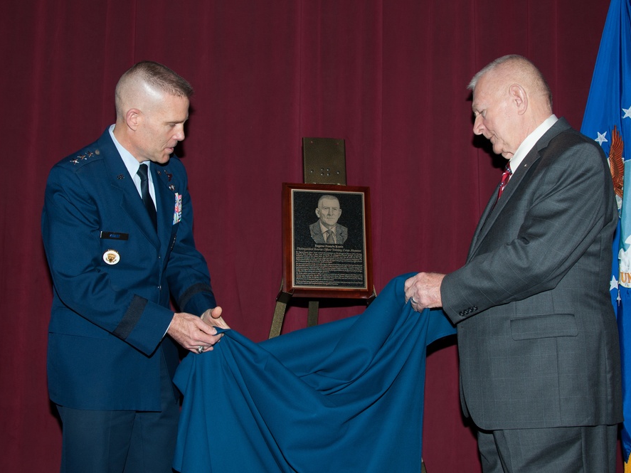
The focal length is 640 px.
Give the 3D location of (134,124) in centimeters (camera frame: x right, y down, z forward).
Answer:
(-71, -44, 252)

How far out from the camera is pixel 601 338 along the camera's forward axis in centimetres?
219

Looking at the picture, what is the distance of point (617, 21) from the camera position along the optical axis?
11.3 feet

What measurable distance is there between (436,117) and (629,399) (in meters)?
1.85

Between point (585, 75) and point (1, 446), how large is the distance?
156 inches

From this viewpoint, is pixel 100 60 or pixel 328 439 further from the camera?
pixel 100 60

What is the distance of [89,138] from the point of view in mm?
3496

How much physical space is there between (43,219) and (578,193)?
1929mm

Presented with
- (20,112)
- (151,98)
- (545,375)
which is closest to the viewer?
(545,375)

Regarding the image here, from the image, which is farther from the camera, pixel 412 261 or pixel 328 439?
pixel 412 261

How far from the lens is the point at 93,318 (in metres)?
2.26

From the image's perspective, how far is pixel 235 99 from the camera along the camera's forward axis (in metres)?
3.63

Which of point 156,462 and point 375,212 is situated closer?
point 156,462

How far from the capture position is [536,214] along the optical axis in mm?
2219

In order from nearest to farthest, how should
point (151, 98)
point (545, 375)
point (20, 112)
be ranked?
point (545, 375)
point (151, 98)
point (20, 112)

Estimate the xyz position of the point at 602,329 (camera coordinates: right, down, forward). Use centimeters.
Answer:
(98, 32, 219)

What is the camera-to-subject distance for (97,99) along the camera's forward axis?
3.51 m

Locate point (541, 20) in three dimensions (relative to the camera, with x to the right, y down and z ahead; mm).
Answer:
(1406, -1344, 3994)

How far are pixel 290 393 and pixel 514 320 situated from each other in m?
0.83

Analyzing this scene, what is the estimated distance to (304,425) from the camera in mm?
2285

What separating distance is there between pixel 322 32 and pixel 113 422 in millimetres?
2458

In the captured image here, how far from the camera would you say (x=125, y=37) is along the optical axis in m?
3.54

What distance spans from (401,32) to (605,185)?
1962 millimetres
